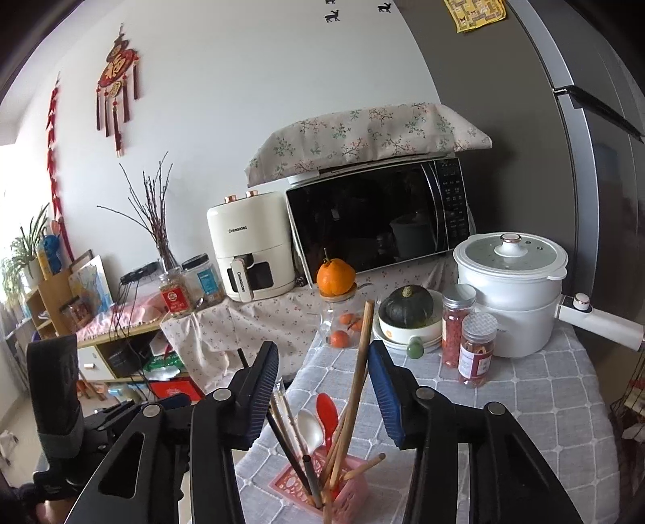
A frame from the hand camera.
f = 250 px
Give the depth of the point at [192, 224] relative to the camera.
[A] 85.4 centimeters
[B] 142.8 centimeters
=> A
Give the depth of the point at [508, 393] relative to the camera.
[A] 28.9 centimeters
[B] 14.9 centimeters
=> A
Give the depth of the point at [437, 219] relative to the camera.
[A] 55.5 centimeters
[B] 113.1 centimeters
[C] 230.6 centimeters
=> A
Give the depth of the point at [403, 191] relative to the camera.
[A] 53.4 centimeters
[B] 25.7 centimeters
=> A
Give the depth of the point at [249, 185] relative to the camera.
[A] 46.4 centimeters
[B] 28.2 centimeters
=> A
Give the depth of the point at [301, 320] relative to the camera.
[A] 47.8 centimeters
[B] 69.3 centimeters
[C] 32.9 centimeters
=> B
